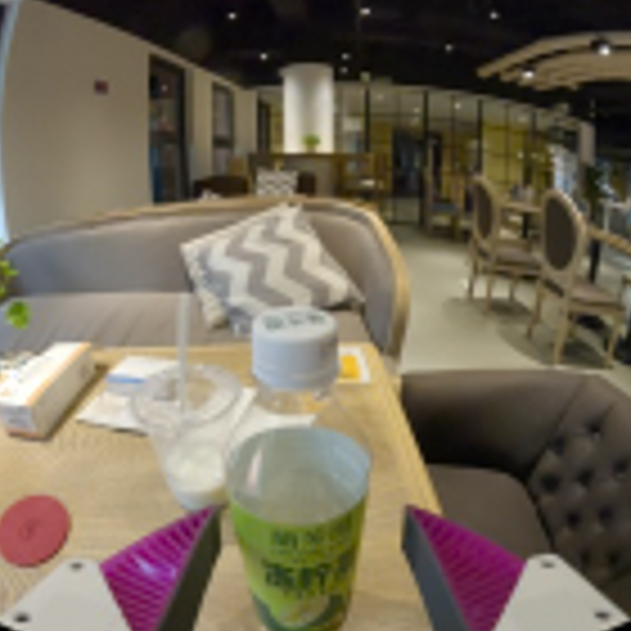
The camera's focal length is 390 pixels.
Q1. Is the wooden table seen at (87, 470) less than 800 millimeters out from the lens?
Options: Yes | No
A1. Yes

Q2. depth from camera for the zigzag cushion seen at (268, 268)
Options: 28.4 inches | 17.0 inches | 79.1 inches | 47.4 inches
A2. 47.4 inches

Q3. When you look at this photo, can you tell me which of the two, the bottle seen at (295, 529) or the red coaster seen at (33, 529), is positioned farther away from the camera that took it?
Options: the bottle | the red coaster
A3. the red coaster

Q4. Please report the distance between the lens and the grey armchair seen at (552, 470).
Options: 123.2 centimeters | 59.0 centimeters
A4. 59.0 centimeters

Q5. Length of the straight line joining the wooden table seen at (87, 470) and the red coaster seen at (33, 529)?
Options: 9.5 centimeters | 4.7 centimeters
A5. 9.5 centimeters

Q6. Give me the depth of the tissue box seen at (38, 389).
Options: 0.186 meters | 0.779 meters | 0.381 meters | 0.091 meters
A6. 0.381 meters

